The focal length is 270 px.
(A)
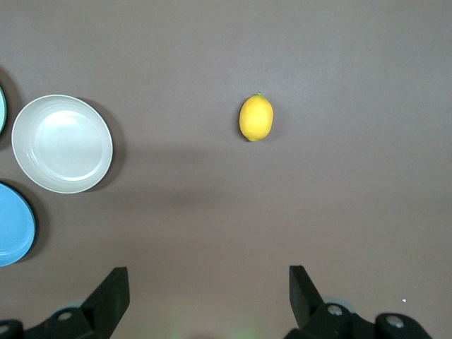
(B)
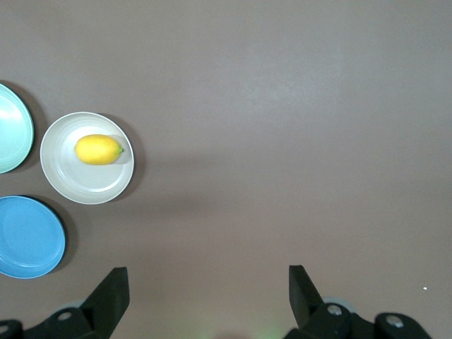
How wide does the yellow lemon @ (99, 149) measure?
Approximately 6.0 centimeters

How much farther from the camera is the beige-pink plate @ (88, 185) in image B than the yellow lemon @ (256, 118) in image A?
10.9 centimeters

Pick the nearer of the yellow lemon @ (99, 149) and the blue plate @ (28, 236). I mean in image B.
The yellow lemon

